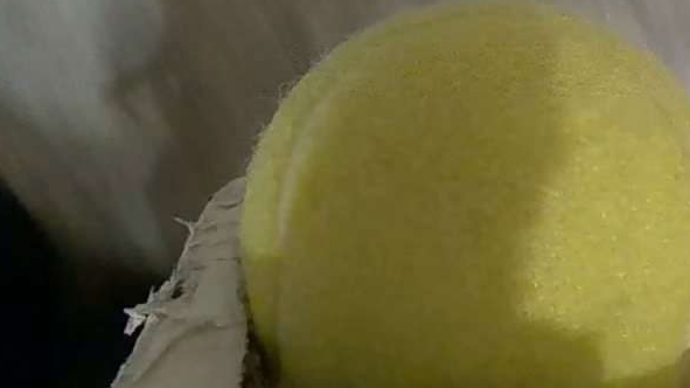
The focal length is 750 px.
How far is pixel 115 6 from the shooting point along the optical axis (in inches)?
14.11

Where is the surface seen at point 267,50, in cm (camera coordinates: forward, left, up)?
(36.0, 3.5, 6.6)

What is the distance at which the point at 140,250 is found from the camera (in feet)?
1.572

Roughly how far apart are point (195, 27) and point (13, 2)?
0.085 metres

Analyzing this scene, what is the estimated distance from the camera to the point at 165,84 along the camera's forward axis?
15.16 inches

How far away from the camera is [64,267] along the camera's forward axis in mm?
486

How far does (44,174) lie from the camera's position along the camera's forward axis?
444mm

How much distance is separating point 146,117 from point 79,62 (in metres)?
0.041

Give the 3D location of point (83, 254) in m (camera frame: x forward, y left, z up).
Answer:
(0.487, 0.163, -0.039)

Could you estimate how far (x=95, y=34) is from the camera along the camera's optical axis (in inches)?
14.60

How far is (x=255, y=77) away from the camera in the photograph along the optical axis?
0.372 metres

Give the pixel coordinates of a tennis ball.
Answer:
(489, 255)

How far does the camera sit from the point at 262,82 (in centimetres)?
37.4
